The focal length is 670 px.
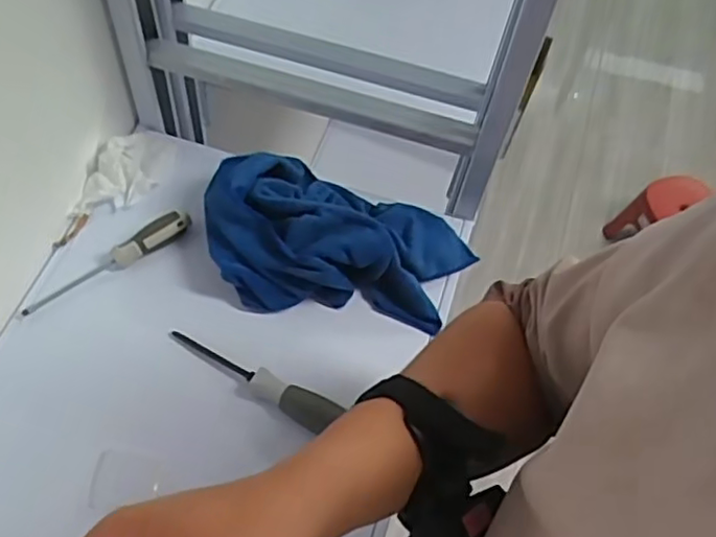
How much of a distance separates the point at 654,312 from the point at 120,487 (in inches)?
18.51

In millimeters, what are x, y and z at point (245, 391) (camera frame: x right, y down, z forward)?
(-106, 115, 610)

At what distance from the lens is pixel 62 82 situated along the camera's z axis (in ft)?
2.32

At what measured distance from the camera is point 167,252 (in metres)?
0.69

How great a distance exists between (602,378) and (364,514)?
0.450 feet

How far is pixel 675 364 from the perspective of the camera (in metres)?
0.26

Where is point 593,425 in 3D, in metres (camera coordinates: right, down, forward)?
(0.093, 0.063, 0.267)

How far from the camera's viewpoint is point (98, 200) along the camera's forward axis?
0.71 m

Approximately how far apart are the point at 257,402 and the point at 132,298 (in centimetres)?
17.0

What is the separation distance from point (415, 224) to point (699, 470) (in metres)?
0.48

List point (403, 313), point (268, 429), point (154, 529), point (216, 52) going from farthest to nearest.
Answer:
1. point (216, 52)
2. point (403, 313)
3. point (268, 429)
4. point (154, 529)

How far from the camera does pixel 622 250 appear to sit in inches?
14.81

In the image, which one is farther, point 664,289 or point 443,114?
point 443,114

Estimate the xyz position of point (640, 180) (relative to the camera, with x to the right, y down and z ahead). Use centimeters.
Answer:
(89.8, -27.5, 222.0)

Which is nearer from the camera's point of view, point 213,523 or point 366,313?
point 213,523

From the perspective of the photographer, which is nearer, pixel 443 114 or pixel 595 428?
pixel 595 428

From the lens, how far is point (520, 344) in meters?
0.41

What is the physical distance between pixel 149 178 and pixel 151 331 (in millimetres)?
199

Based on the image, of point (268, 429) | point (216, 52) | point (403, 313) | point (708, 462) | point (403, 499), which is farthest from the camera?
point (216, 52)

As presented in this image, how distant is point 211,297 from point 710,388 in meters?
0.51

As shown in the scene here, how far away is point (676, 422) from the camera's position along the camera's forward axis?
245 mm

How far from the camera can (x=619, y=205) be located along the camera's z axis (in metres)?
2.18

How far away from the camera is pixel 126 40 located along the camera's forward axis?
0.72m
